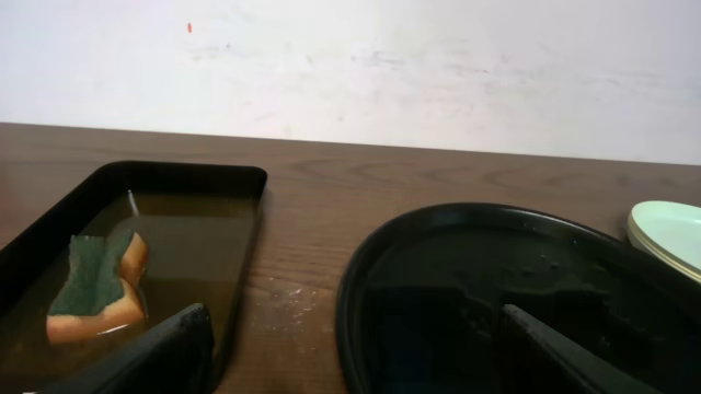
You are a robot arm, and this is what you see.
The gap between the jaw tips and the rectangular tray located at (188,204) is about 37.3 cm.
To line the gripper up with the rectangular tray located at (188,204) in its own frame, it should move 19.2 cm to the left and 11.7 cm down.
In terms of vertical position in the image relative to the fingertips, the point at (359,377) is further down.
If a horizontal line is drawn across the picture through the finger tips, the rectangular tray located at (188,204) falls above it.
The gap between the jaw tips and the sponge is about 24.8 cm.
